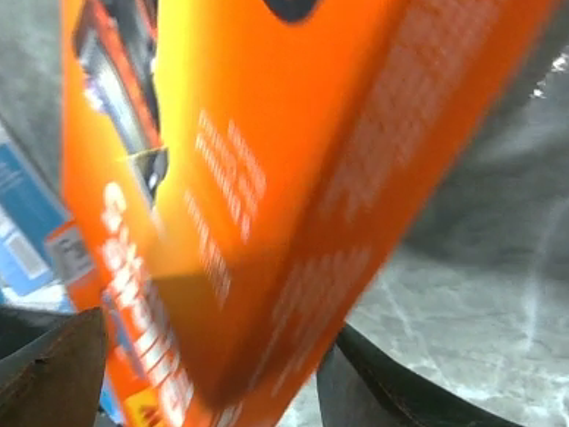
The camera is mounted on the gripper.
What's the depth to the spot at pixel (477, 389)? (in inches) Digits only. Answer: 7
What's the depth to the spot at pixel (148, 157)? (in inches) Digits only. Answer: 5
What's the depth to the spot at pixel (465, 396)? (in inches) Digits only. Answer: 7
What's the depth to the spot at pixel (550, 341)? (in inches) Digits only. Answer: 6
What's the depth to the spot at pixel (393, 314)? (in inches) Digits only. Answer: 7
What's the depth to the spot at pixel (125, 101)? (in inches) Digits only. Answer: 5
